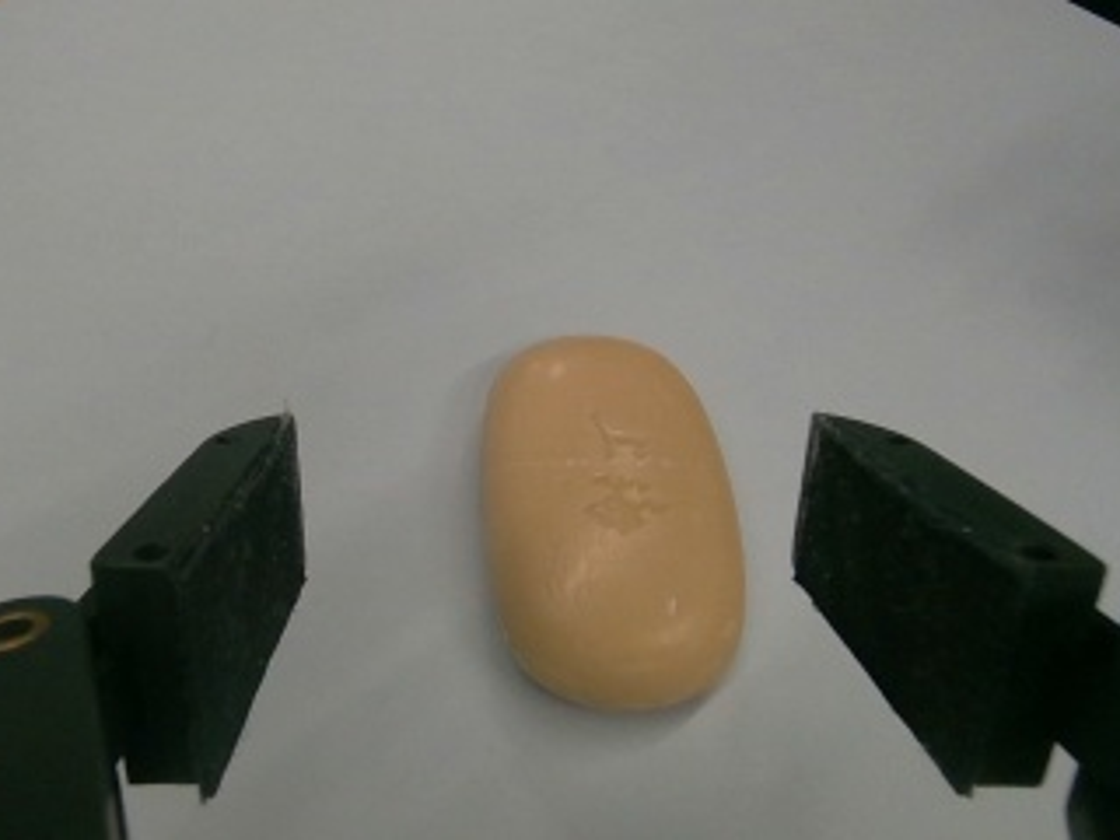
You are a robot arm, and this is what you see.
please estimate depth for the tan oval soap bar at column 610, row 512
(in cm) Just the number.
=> 16.1
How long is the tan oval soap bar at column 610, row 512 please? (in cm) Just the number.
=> 8.6
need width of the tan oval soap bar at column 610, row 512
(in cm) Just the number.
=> 5.4
